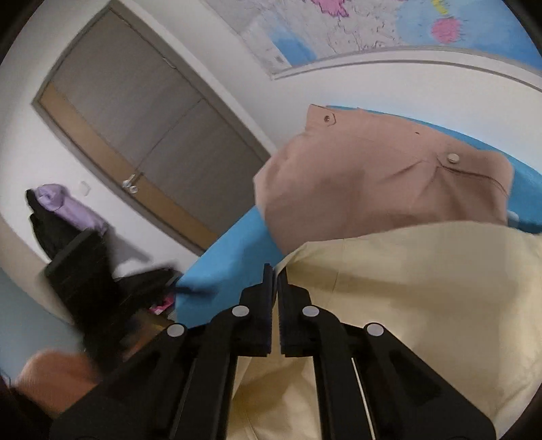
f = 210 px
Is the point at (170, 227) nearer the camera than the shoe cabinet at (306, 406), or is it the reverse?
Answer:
Not in frame
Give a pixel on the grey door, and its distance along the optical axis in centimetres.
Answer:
(136, 135), 99.9 centimeters
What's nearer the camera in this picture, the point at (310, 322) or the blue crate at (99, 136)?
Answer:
Not visible
